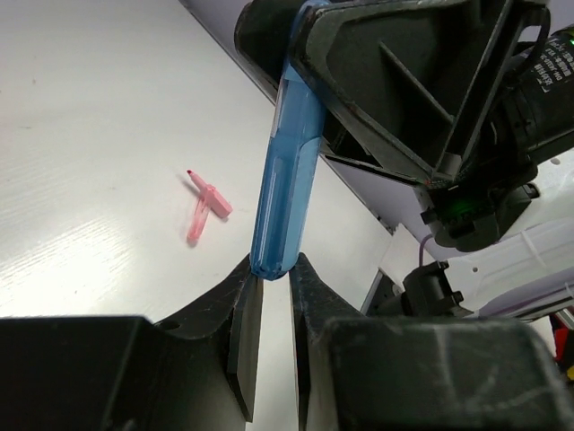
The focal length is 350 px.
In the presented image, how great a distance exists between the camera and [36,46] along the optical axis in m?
0.443

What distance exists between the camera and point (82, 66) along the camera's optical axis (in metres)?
0.472

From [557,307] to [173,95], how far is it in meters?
0.818

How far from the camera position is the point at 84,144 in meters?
0.411

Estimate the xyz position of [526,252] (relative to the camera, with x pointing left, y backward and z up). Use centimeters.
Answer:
(-27.8, -40.8, -3.8)

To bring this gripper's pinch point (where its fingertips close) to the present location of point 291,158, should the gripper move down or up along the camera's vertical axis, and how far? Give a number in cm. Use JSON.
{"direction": "up", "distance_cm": 3.5}

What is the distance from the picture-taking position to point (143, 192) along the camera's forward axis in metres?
0.425

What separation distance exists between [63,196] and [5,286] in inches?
4.24

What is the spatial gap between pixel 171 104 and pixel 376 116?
50.2cm

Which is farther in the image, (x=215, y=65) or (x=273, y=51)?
(x=215, y=65)

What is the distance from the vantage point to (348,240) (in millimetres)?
645

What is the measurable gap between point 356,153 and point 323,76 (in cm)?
6.1

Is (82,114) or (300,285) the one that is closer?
(300,285)

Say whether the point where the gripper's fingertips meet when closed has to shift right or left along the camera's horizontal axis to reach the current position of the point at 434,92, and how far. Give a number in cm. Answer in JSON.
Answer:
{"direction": "right", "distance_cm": 6.2}

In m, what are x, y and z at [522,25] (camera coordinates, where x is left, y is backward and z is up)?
(-0.099, -0.147, 0.083)

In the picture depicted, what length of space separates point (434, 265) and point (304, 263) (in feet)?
1.315

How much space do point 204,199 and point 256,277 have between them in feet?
1.225

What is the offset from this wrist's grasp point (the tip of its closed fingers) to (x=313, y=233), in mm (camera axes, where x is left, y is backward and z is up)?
(-46, -440, -6)

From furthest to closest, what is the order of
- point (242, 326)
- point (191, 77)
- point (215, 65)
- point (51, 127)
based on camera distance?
point (215, 65)
point (191, 77)
point (51, 127)
point (242, 326)

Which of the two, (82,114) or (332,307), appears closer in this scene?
(332,307)

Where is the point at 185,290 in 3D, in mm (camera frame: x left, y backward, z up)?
(117, -391, -78)

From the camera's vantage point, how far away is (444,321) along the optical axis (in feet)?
0.111

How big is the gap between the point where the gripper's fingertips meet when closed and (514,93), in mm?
166

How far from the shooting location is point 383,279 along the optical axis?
63.8 cm

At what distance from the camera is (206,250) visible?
1.437 ft

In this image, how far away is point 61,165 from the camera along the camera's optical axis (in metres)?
0.379

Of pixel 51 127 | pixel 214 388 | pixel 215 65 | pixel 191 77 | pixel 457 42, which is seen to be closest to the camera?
pixel 214 388
